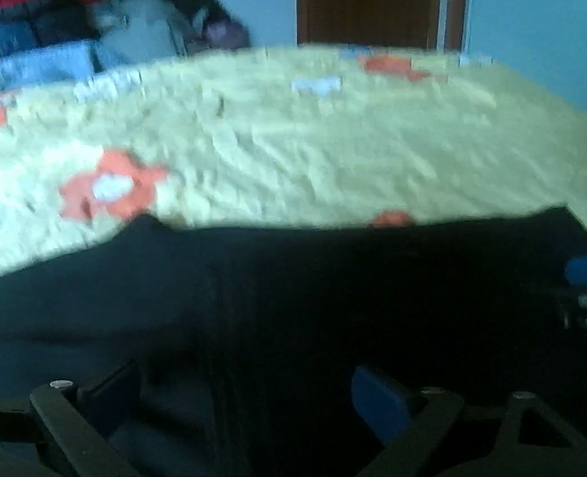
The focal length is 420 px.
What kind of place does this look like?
It looks like a bedroom, with a patterned cover spread over what seems to be a bed.
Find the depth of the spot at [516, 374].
15.7 cm
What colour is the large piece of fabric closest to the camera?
It is black or very dark.
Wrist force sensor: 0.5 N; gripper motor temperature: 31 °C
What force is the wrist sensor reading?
0.5 N
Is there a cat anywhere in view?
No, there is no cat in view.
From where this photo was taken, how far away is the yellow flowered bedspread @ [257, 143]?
35.8 cm
